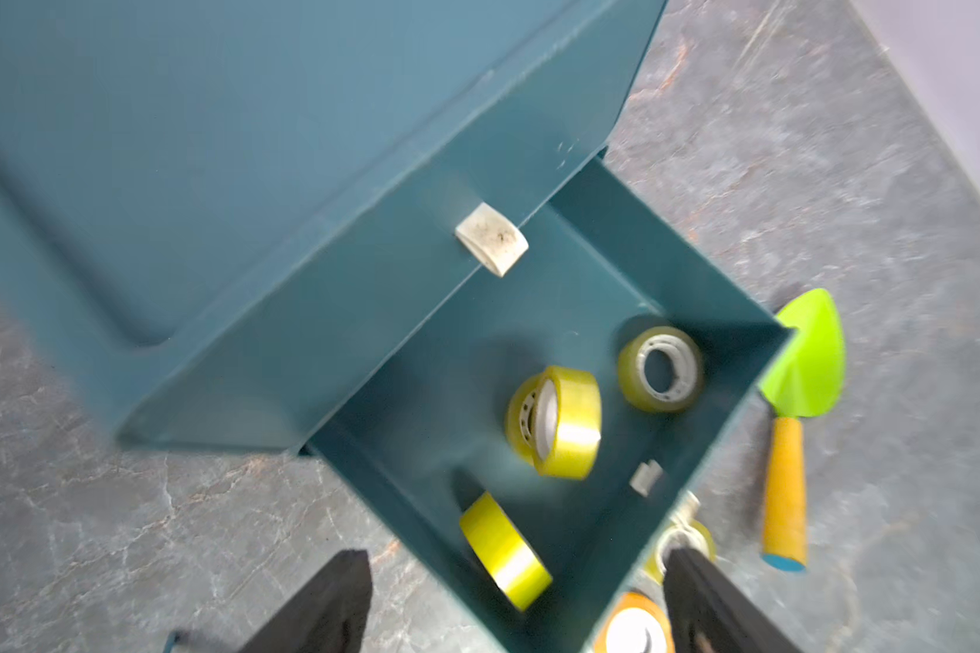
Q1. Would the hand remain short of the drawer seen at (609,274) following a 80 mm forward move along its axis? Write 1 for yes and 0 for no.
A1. 1

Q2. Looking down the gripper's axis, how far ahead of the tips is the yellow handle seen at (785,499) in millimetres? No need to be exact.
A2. 135 mm

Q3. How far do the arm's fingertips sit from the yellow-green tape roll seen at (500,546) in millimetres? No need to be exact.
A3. 68 mm

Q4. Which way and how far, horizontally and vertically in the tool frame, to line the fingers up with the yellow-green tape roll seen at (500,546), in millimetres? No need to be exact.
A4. left: 4 mm, then down: 50 mm

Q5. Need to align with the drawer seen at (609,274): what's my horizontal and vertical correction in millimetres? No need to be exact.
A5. right: 62 mm, then up: 14 mm

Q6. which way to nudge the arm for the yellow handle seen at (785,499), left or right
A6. right

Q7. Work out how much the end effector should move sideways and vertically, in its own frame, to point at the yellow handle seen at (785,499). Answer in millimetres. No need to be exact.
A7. right: 188 mm, then down: 122 mm

